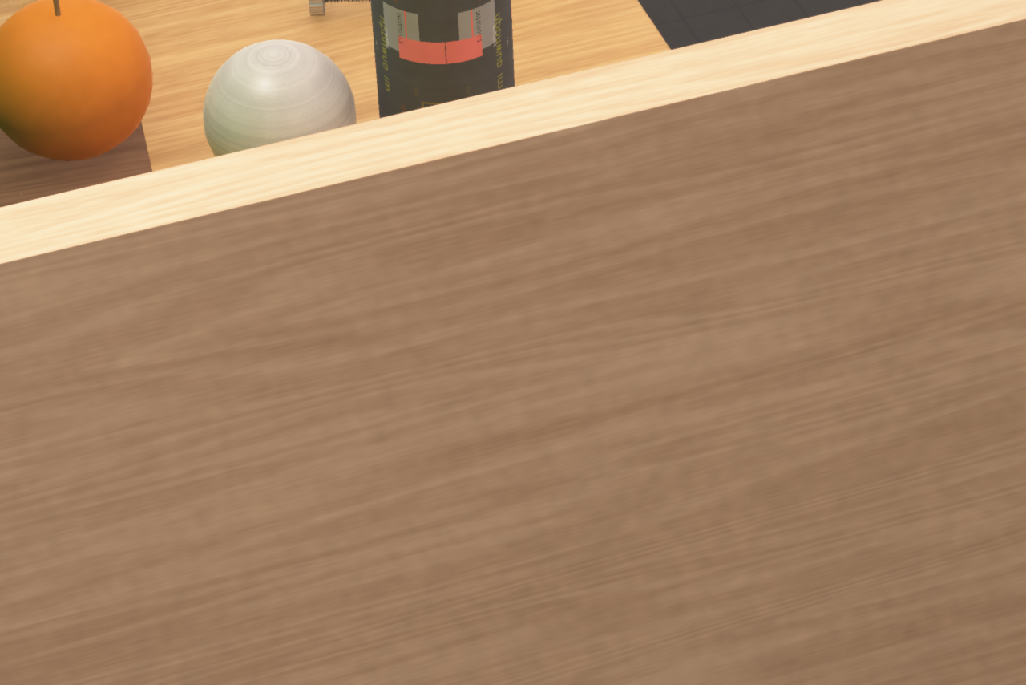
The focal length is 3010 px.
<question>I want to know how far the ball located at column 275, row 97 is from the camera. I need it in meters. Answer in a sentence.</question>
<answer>I'd say 1.28 meters.</answer>
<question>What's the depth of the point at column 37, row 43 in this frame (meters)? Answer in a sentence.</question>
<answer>Its depth is about 1.31 meters.</answer>
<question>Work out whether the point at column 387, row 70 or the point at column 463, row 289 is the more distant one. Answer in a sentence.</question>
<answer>The point at column 387, row 70 lies farther out.</answer>
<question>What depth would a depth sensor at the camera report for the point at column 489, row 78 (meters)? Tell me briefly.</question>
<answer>About 1.30 meters from the camera.</answer>
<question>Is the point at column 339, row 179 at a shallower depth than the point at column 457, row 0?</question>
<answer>yes</answer>
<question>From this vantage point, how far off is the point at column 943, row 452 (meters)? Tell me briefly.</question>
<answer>Somewhere near 0.82 meters.</answer>
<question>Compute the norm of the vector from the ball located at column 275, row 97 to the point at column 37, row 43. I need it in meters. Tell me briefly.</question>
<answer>Approximately 0.11 meters.</answer>
